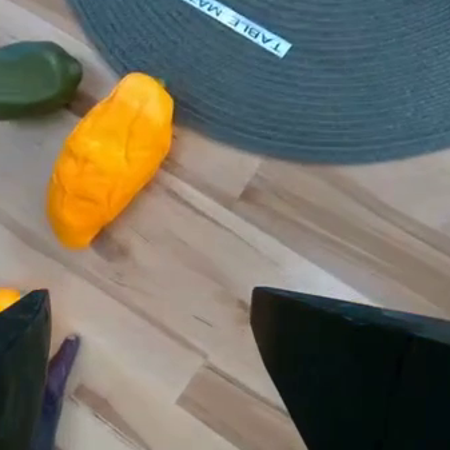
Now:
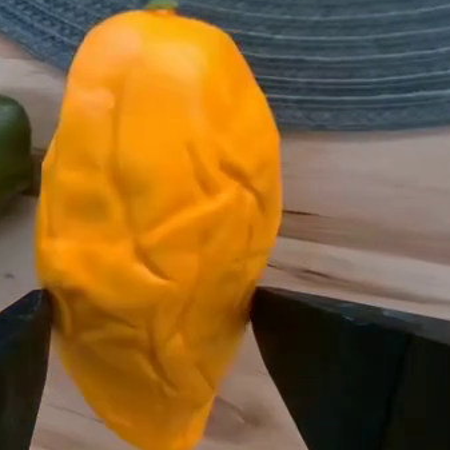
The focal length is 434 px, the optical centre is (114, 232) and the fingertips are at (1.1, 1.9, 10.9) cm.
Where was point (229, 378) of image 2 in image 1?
[119, 224]
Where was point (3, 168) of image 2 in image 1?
[64, 89]
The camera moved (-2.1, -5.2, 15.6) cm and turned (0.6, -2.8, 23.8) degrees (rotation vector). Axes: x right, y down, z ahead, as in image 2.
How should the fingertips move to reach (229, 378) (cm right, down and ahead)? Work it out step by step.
In image 1: (119, 224)
Lens distortion: small
With the camera's turn undone = (119, 224) rotated by (-0.6, 2.8, -23.8) degrees = (137, 223)
Parallax in y = 223 − 378 = -155 px
Pixels from centre = 223 − 232 = -9 px
Depth = (focal length × move down − pixels from centre × move ahead) ÷ parallax = (434 × (-5.2) − (-9) × 15.6) ÷ (-155) = (-2256.8 − (-140.4)) ÷ (-155) = -2116.4 ÷ (-155) = 13.7 cm
Right of the camera = (x − centre x) × depth ÷ focal length = (229 − 114) × 13.7 ÷ 434 = 3.6 cm
Down from the camera = (y − centre y) × depth ÷ focal length = (378 − 232) × 13.7 ÷ 434 = 4.6 cm
From the fingertips = (right, down, depth) − fingertips = (3.6, 4.6, 13.7) − (1.1, 1.9, 10.9) = (2.5, 2.7, 2.8) cm
Between the fingers? no
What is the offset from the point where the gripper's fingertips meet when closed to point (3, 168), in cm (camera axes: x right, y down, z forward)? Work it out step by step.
In image 1: (64, 89)
Lens distortion: small
With the camera's turn undone = (64, 89) rotated by (-0.6, 2.8, -23.8) degrees = (33, 123)
Parallax in y = 123 − 168 = -45 px
Pixels from centre = 123 − 232 = -109 px
Depth = (focal length × move down − pixels from centre × move ahead) ÷ parallax = (434 × (-5.2) − (-109) × 15.6) ÷ (-45) = (-2256.8 − (-1700.4)) ÷ (-45) = -556.4 ÷ (-45) = 12.4 cm
Right of the camera = (x − centre x) × depth ÷ focal length = (3 − 114) × 12.4 ÷ 434 = -3.2 cm
Down from the camera = (y − centre y) × depth ÷ focal length = (168 − 232) × 12.4 ÷ 434 = -1.8 cm
From the fingertips = (right, down, depth) − fingertips = (-3.2, -1.8, 12.4) − (1.1, 1.9, 10.9) = (-4.3, -3.7, 1.5) cm
Between the fingers? no
